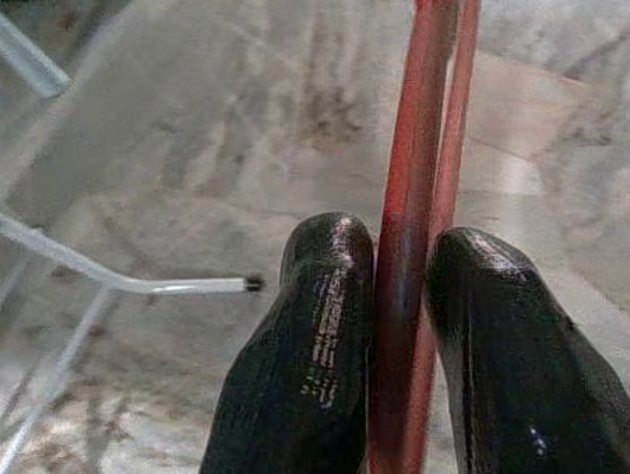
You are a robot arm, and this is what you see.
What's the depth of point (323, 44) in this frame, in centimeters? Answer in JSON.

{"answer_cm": 127.7}

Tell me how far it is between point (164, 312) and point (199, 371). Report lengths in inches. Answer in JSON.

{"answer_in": 5.6}

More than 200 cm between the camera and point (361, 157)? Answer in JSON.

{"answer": false}

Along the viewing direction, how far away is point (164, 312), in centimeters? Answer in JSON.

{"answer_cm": 103.1}

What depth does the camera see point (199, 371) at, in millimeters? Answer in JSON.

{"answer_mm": 948}

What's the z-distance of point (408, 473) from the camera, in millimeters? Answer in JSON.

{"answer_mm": 90}

